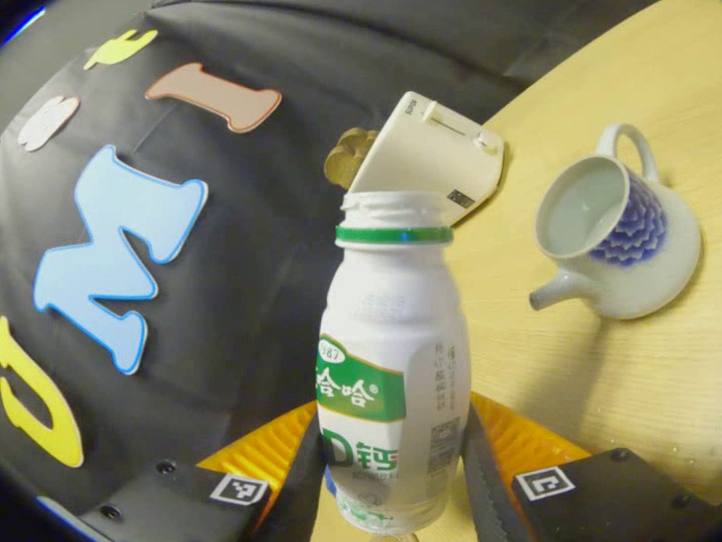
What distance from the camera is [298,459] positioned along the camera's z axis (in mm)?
89

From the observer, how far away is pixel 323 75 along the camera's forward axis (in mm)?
568

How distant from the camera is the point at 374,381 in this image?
8.8 centimetres

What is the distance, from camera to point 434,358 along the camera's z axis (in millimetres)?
90

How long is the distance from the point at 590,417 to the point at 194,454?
0.628 m

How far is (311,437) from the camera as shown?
10.5 cm

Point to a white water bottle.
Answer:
(394, 346)

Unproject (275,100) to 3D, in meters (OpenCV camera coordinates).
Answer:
(-0.185, -0.395, 0.547)

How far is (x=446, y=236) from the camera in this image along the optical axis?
9.3 cm

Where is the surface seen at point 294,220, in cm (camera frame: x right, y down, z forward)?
(-11.3, -9.7, 52.3)

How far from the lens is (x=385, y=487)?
9.6cm

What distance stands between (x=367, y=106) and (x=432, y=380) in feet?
2.156

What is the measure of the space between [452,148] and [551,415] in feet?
1.089

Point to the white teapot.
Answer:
(620, 237)

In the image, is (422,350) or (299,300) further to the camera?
(299,300)

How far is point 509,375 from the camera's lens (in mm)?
204

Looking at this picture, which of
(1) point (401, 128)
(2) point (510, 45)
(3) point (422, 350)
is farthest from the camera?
(2) point (510, 45)

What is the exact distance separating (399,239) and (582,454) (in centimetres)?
10.4
